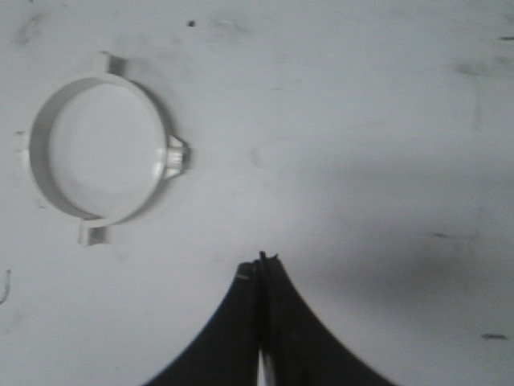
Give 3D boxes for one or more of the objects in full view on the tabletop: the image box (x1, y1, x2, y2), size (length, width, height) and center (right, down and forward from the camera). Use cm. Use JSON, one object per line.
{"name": "white plastic ring", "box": [27, 52, 185, 245], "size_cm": [11.8, 11.4, 1.8], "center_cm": [-12.7, -3.4, 31.8]}

